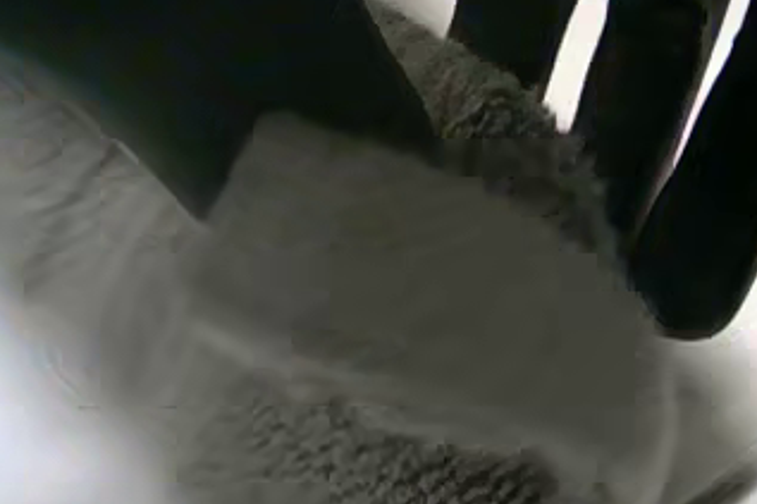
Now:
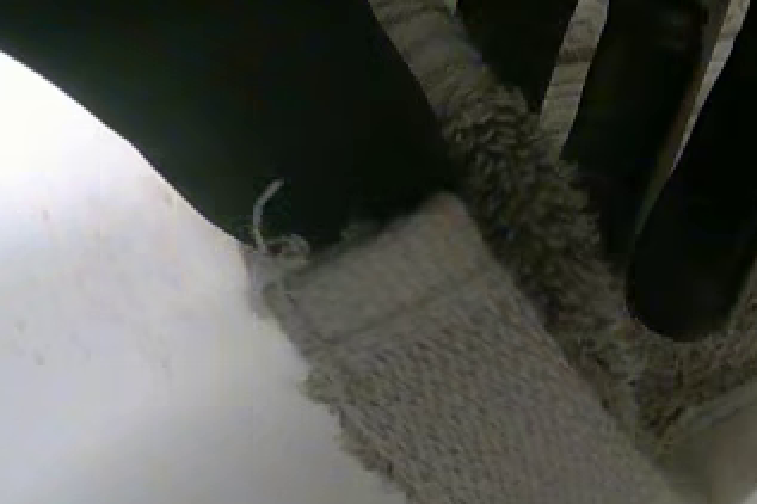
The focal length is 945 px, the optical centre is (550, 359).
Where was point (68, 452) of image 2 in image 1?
out of view
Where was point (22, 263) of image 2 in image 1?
out of view
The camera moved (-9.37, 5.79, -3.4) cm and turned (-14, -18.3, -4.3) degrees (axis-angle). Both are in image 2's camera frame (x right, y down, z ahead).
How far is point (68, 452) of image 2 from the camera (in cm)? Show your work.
Same point in image 1: out of view, so can't triangulate
Depth ≈ 19.6 cm
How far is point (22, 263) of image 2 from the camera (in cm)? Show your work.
Same point in image 1: out of view, so can't triangulate
Depth ≈ 20.0 cm
